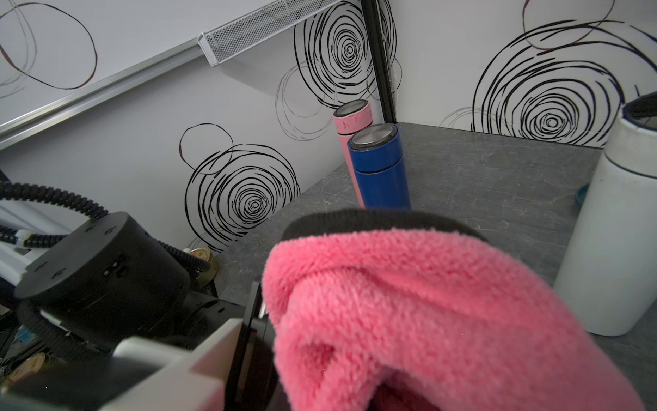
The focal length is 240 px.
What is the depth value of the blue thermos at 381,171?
28.4 centimetres.
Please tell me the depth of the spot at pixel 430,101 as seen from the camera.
71.4 centimetres.
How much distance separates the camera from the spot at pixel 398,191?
30.7 centimetres.
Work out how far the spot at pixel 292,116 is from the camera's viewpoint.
66.9 centimetres.
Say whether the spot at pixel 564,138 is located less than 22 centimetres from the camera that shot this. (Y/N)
N.
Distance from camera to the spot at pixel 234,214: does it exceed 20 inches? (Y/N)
Y.
